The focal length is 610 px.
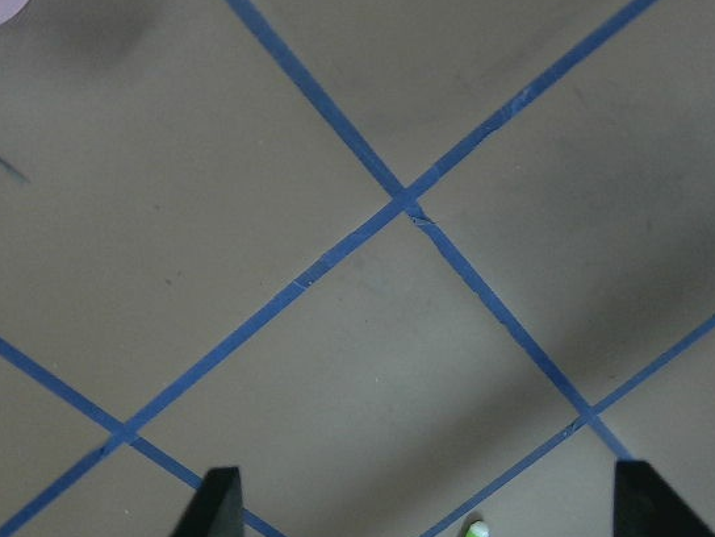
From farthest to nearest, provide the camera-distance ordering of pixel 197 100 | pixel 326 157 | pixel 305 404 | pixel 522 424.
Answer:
pixel 522 424 > pixel 305 404 > pixel 326 157 > pixel 197 100

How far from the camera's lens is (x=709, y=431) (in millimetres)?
497

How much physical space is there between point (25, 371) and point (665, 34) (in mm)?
436

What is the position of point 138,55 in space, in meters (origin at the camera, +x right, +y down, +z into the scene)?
(-0.113, -0.109, 0.317)

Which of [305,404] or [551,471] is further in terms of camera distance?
[551,471]

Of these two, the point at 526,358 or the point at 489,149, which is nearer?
the point at 489,149

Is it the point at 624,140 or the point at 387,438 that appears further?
the point at 387,438

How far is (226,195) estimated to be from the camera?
0.355m

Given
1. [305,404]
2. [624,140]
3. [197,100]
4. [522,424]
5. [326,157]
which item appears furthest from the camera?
[522,424]

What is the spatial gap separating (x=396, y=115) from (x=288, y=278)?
119 millimetres

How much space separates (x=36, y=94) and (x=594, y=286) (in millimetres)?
360

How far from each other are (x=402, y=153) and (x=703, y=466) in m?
0.390

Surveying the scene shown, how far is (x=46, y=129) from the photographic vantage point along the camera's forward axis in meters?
0.326

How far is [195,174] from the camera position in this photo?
0.347 m

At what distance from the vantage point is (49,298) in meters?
0.366

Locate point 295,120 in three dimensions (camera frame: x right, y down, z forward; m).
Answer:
(-0.035, -0.083, 0.342)

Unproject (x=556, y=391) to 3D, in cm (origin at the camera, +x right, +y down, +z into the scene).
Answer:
(14.9, 9.2, 45.4)

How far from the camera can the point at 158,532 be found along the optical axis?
0.452m

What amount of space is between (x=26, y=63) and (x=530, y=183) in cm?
28.8

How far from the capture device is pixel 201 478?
1.436ft

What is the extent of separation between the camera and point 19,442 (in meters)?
0.404

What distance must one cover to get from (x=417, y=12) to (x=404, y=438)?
29.1 cm

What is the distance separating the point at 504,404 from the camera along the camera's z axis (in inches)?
17.79
